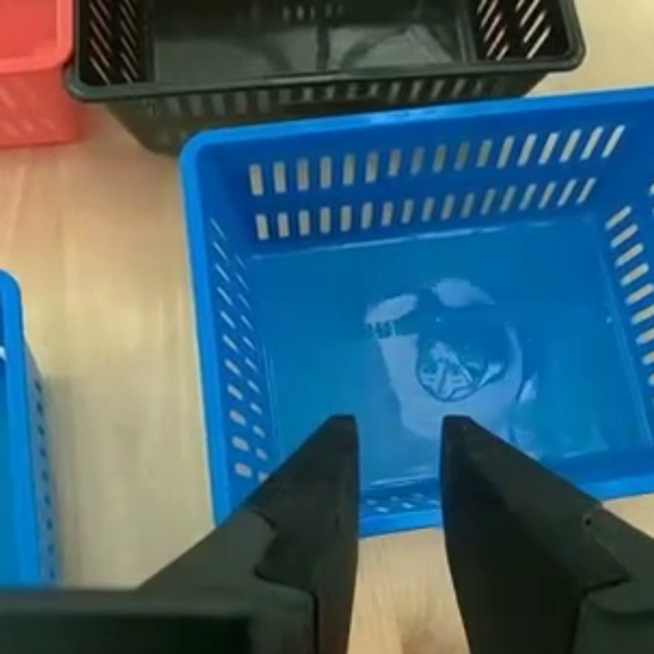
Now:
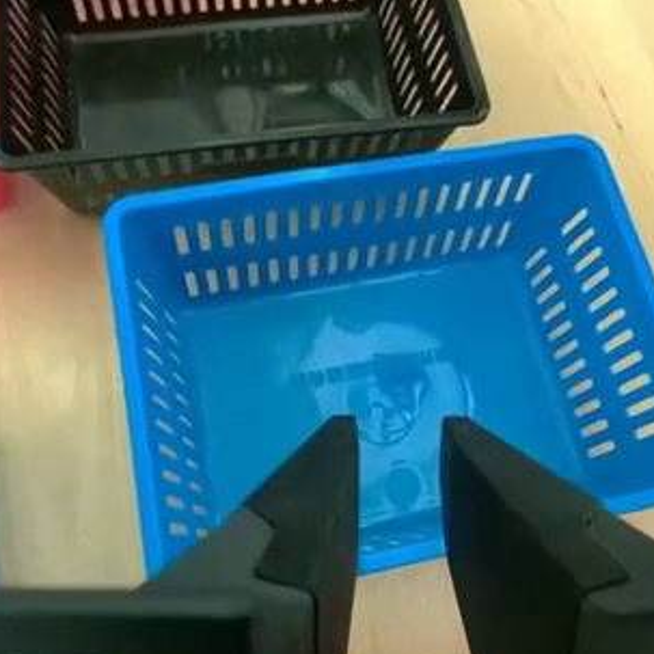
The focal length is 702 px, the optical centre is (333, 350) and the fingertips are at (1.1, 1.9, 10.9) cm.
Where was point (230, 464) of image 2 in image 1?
[292, 411]
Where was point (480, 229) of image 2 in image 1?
[562, 184]
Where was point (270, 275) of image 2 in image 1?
[342, 222]
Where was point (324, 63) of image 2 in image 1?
[404, 3]
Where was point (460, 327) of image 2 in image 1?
[534, 286]
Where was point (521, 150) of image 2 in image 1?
[614, 100]
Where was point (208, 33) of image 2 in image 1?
out of view
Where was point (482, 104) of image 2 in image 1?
[575, 51]
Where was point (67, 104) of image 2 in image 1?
[143, 38]
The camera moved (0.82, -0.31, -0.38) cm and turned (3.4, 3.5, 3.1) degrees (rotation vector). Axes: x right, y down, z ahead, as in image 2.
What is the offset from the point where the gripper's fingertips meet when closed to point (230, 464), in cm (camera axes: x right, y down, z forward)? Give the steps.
In image 1: (292, 411)
Lens distortion: small
Corrected for the turn = (292, 411) rotated by (-3.4, -3.5, -3.1) degrees = (253, 457)
Disparity in x = 253 - 230 = 23 px
Pixels from centre = 253 - 333 = -80 px
Depth = (focal length * move right - pixels from centre * move ahead) / disparity = (702 * 0.82 - (-80) * (-0.38)) / 23 = (575.64 - 30.4) / 23 = 545.24 / 23 = 23.7 cm
Right of the camera = (x - centre x) * depth / focal length = (230 - 333) * 23.7 / 702 = -3.5 cm
Down from the camera = (y - centre y) * depth / focal length = (464 - 350) * 23.7 / 702 = 3.8 cm
Offset = (right, down, depth) - fingertips = (-3.5, 3.8, 23.7) - (1.1, 1.9, 10.9) = (-4.6, 1.9, 12.8) cm
Between the fingers? no
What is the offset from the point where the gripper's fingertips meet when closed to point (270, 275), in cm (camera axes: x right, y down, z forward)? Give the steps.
In image 1: (342, 222)
Lens distortion: small
Corrected for the turn = (342, 222) rotated by (-3.4, -3.5, -3.1) degrees = (293, 265)
Disparity in x = 293 - 270 = 23 px
Pixels from centre = 293 - 333 = -40 px
Depth = (focal length * move right - pixels from centre * move ahead) / disparity = (702 * 0.82 - (-40) * (-0.38)) / 23 = (575.64 - 15.2) / 23 = 560.44 / 23 = 24.4 cm
Right of the camera = (x - centre x) * depth / focal length = (270 - 333) * 24.4 / 702 = -2.2 cm
Down from the camera = (y - centre y) * depth / focal length = (275 - 350) * 24.4 / 702 = -2.6 cm
Offset = (right, down, depth) - fingertips = (-2.2, -2.6, 24.4) - (1.1, 1.9, 10.9) = (-3.3, -4.5, 13.5) cm
Between the fingers? no
